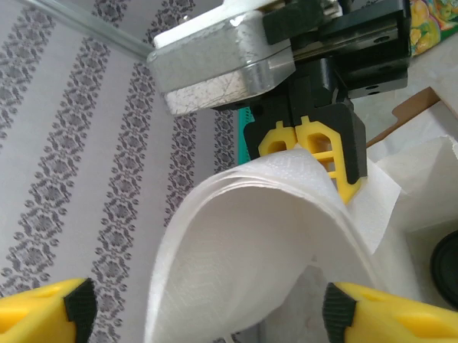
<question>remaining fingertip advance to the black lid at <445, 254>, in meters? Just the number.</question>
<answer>0.182</answer>
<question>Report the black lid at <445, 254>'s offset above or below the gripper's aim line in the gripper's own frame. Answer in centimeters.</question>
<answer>down 12.9</answer>
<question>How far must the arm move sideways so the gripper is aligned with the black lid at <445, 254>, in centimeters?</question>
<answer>right 24.7</answer>
